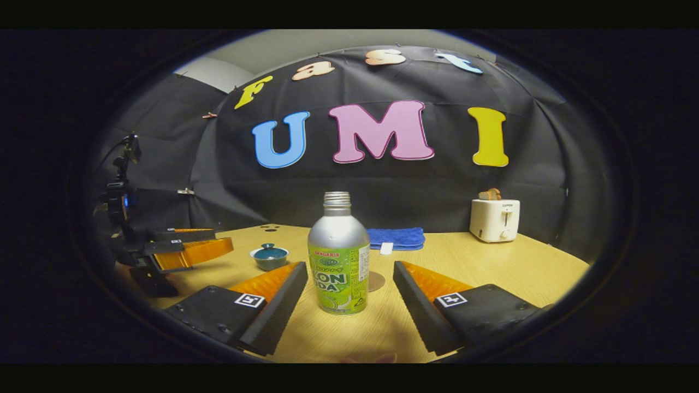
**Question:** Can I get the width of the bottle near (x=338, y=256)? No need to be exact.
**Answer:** 3 in

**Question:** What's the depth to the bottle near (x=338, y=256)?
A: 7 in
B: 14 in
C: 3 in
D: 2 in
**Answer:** A

